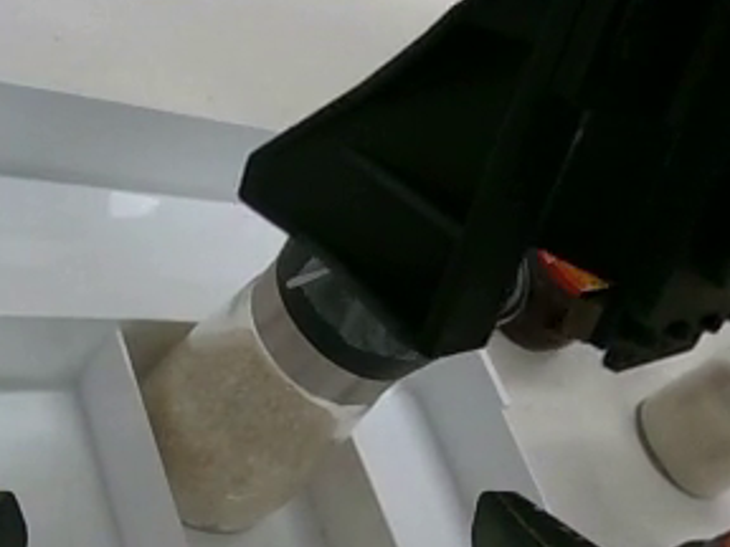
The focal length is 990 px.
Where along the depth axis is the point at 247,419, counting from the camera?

0.285 meters

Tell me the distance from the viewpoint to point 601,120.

0.206 meters

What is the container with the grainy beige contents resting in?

A white divided tray

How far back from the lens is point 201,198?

0.425 meters

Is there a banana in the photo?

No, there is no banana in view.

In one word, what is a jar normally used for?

Storage

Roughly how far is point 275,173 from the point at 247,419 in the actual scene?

0.085 meters

